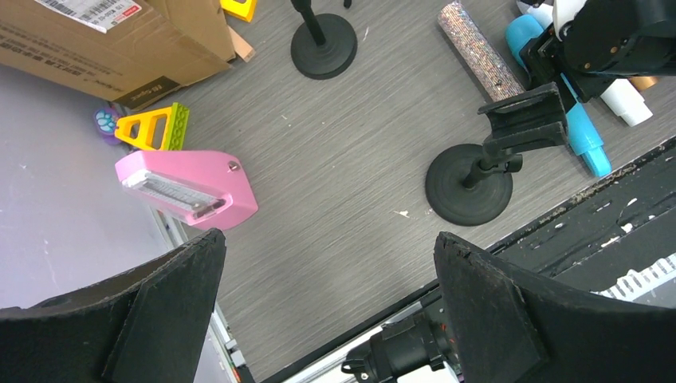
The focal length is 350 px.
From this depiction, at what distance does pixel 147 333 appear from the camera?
86 millimetres

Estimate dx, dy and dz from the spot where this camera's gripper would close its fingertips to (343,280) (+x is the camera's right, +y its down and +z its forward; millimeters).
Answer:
(11, 110, 353)

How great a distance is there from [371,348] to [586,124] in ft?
1.23

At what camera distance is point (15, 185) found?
0.43 m

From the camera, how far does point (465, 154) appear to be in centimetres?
47.4

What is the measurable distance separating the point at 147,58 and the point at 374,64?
336 mm

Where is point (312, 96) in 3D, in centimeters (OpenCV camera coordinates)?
(-4.2, -15.5, 55.4)

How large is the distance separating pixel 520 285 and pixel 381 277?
418mm

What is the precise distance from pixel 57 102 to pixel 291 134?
1.331 feet

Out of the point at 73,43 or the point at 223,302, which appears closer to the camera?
the point at 73,43

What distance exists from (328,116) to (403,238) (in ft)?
0.73

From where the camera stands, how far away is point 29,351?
5.4 centimetres

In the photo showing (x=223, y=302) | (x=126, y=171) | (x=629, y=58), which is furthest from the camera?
(x=223, y=302)

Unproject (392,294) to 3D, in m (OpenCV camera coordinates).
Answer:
(0.077, 0.143, 0.485)

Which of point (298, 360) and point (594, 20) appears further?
point (298, 360)

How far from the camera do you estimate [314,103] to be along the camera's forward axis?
552mm

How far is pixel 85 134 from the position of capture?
592 millimetres

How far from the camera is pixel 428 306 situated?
0.47 meters

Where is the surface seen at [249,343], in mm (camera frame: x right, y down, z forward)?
(-135, 229, 521)

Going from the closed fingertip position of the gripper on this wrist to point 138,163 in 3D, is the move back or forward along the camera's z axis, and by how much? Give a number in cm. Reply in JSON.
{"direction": "forward", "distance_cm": 22.2}

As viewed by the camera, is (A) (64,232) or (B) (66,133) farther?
(B) (66,133)

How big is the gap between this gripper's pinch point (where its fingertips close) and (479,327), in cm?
6.8

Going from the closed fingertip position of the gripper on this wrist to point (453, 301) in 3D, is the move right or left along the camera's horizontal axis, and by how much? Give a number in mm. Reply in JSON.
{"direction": "right", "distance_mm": 46}

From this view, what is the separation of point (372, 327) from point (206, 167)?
0.32m

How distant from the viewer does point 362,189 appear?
1.691ft

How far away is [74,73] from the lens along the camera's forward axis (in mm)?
491

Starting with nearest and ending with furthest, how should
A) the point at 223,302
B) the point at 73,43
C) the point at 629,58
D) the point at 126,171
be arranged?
1. the point at 629,58
2. the point at 126,171
3. the point at 73,43
4. the point at 223,302
